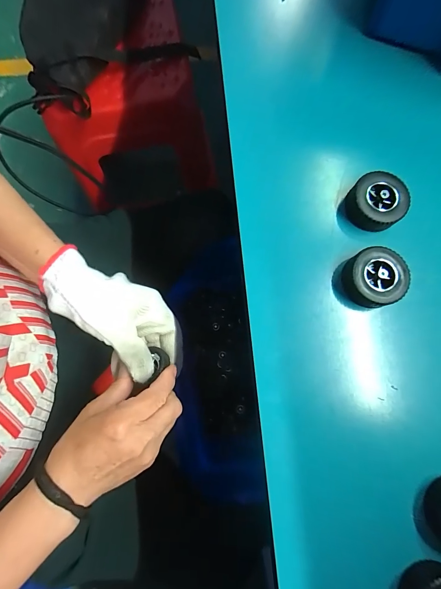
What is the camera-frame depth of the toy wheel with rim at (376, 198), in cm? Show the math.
Edge pixels: (343, 202), (410, 202)
True span parallel to the image plane ≈ 4.6 cm
Span in the image = 410 − 343 = 67 px
Focal length ≈ 300 px
Depth = focal length × true span ÷ span in the image = 300 × 4.6 ÷ 67 = 20.6 cm
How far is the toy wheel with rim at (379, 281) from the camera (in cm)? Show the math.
Edge pixels: (340, 277), (410, 277)
True span parallel to the image plane ≈ 4.6 cm
Span in the image = 410 − 340 = 70 px
Depth = focal length × true span ÷ span in the image = 300 × 4.6 ÷ 70 = 19.7 cm
